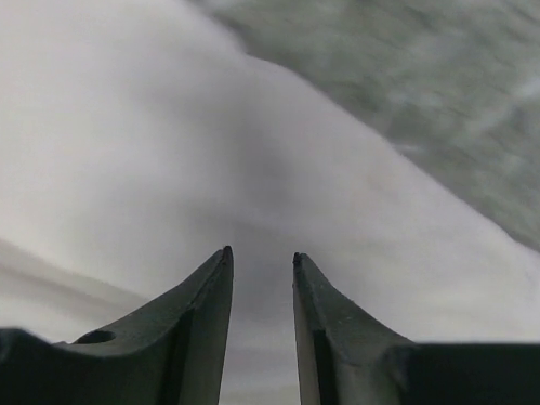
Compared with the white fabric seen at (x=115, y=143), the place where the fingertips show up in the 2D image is lower.
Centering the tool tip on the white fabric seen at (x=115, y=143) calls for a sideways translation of 5.2 centimetres to the left.
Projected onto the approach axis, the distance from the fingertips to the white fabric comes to 3.0 centimetres.
